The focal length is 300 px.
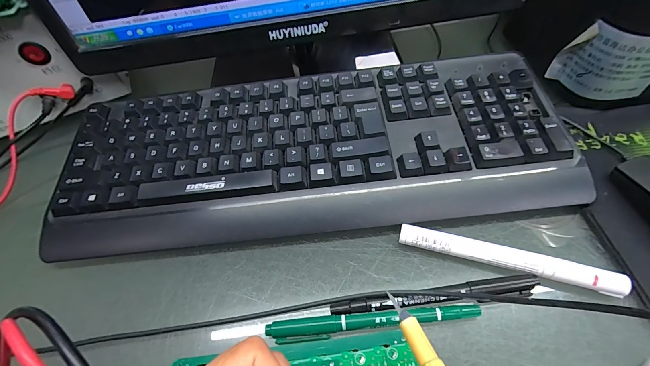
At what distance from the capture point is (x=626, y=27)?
236 mm

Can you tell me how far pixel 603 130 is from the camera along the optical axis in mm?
276

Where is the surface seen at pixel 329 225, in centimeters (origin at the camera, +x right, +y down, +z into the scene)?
(0.3, 3.3, 23.5)

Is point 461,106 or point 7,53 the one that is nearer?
point 461,106

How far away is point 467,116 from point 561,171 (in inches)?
3.26

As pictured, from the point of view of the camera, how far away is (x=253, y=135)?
0.264 meters

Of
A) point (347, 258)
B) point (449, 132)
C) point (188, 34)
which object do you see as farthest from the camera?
point (188, 34)

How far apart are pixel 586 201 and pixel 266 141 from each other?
259 mm

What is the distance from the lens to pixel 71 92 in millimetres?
333

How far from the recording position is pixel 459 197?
0.767ft

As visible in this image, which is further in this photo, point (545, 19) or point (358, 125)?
point (545, 19)

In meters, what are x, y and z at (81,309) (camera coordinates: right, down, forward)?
(-0.193, 0.100, 0.236)

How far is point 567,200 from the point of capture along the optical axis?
0.756 feet

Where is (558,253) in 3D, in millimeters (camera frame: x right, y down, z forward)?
(170, 51, 218)

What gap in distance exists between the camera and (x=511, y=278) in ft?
0.672

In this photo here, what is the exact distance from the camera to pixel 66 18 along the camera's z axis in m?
0.266

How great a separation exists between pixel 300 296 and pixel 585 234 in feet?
0.710

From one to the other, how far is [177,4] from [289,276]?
256 millimetres

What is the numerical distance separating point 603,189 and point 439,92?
15.2 centimetres

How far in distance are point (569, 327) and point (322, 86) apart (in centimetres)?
26.1

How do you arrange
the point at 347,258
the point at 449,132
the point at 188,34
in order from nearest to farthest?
the point at 347,258 → the point at 449,132 → the point at 188,34

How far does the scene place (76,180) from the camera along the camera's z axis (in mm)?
259

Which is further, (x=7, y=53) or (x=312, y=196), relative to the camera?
(x=7, y=53)
